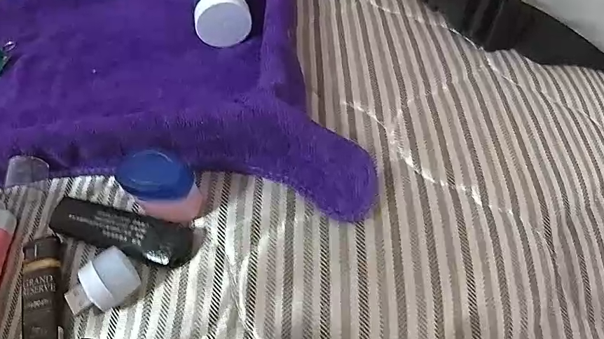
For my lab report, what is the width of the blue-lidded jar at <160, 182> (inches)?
1.6 in

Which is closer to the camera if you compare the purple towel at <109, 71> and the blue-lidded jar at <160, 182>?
The blue-lidded jar

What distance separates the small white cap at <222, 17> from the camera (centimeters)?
24.4 cm

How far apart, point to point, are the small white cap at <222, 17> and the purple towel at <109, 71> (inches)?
3.5 in

